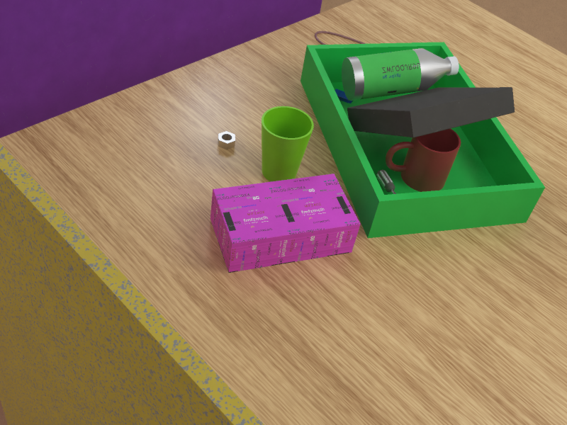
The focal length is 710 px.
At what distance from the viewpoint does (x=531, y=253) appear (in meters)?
1.035

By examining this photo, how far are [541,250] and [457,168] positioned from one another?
190mm

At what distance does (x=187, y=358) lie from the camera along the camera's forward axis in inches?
24.84

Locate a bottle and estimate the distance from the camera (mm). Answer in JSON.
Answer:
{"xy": [394, 73], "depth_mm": 1126}

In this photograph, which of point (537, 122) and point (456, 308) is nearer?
point (456, 308)

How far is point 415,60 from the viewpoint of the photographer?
1.134 metres

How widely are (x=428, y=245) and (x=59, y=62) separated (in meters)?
0.841

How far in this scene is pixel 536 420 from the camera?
0.841 meters

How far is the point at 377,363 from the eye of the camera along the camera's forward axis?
867 mm

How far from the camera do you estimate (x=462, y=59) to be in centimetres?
138.6

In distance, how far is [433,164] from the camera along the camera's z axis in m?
1.053

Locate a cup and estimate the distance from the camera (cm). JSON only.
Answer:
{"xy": [281, 149], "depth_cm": 100.9}

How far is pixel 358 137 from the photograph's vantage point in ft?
3.835

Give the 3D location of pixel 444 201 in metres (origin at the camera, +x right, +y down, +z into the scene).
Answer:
(0.227, -0.015, 0.995)

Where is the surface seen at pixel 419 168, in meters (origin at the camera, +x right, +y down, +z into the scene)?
(0.206, -0.066, 1.067)

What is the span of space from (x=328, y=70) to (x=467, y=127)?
260 mm

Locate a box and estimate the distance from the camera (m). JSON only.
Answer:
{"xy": [431, 110], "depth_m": 0.976}

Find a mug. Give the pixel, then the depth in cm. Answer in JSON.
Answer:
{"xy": [425, 161], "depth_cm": 105.3}

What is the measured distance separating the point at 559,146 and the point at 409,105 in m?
0.362

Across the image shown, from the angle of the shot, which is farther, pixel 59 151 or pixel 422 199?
pixel 59 151

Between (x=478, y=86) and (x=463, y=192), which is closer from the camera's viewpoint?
(x=463, y=192)
